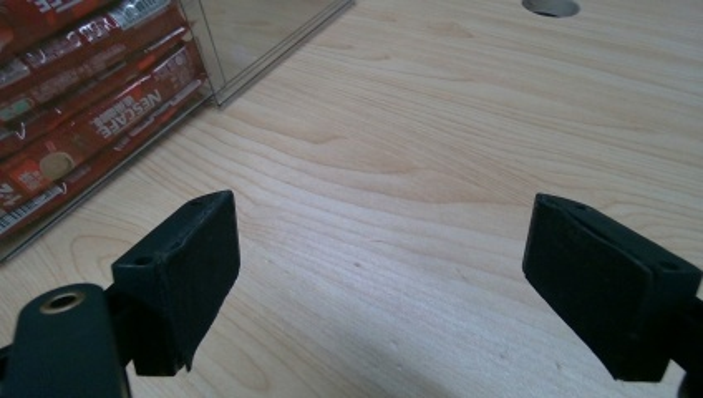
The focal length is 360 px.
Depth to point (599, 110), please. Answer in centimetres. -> Approx. 23.1cm
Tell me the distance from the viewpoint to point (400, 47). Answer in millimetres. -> Approx. 285mm
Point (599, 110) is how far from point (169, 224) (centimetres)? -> Approx. 26.0cm
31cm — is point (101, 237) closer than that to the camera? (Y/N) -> Y
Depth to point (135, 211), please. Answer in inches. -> Approx. 7.3in
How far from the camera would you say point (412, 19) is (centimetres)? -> Approx. 31.4cm
